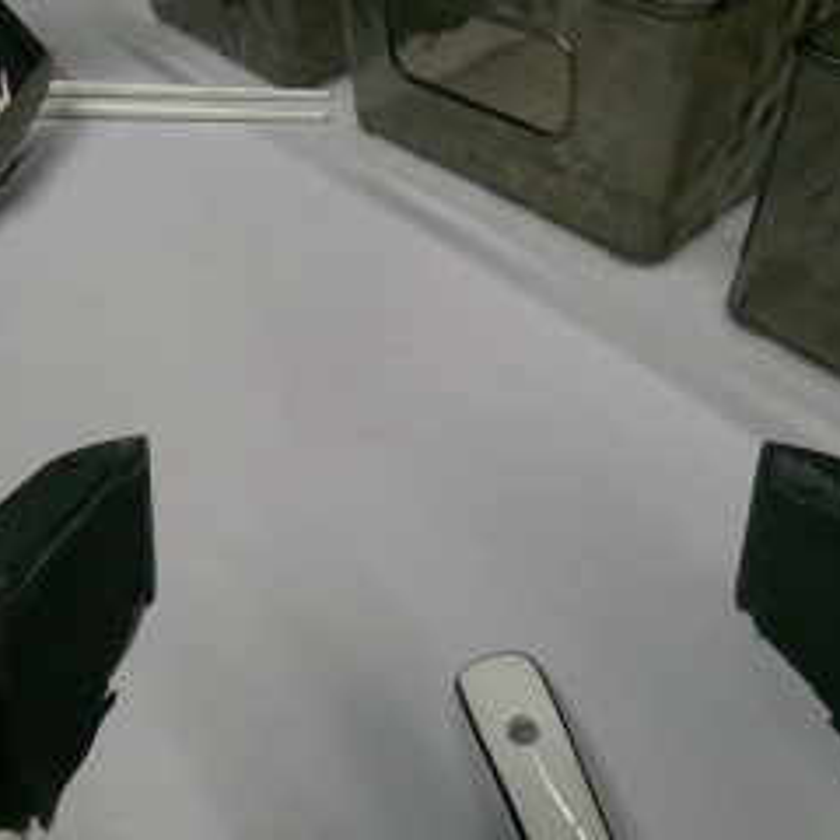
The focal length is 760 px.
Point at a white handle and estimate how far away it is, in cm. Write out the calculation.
Pixel: (509, 698)
Endpoints: (496, 770), (569, 737)
Apparent size = √((569 - 496)² + (770 - 737)²) = 80 px
Physical size ≈ 1.5 cm
Distance from the camera = focal length × physical size / apparent size = 760 × 1.5 / 80 = 14.2 cm
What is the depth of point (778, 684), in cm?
14.8
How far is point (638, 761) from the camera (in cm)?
14.3
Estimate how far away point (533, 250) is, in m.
0.248
